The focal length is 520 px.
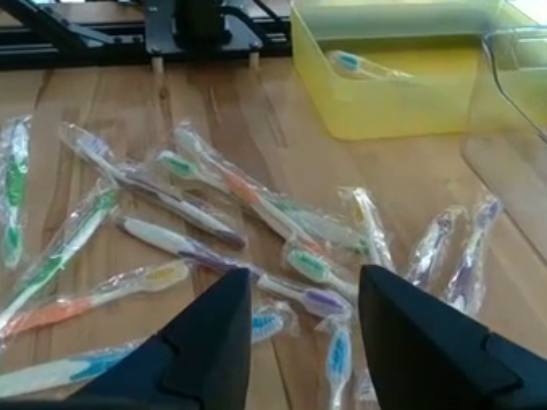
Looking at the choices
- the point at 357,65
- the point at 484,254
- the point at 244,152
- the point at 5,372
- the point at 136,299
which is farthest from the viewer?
the point at 357,65

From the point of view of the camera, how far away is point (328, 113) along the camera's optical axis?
1.584ft

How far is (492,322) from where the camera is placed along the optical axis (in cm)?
34.0

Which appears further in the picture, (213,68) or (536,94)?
(213,68)

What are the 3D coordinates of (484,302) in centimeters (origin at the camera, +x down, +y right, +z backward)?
(6.5, 14.1, -35.2)

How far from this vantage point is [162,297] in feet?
1.102

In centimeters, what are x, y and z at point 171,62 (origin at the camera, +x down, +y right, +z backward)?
(-15.6, -11.1, -56.7)

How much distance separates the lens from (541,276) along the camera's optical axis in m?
0.372

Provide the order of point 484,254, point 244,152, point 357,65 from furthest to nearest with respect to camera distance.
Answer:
point 357,65, point 244,152, point 484,254

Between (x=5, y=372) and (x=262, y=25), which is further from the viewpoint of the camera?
(x=262, y=25)

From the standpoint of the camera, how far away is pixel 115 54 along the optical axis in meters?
0.558

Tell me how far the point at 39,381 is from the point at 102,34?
41.8 centimetres

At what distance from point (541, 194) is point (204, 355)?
17.38 inches

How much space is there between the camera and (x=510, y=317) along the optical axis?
343mm

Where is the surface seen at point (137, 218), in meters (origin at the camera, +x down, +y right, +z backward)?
(0.010, -0.100, -0.386)

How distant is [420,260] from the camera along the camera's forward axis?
14.08 inches

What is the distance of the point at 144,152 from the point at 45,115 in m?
0.114

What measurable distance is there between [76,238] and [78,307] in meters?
0.058

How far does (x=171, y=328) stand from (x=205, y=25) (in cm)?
52.8

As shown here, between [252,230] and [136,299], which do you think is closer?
[136,299]

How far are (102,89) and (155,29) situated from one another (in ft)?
0.330

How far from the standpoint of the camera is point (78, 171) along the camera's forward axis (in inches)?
16.75

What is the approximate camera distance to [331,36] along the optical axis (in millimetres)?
598
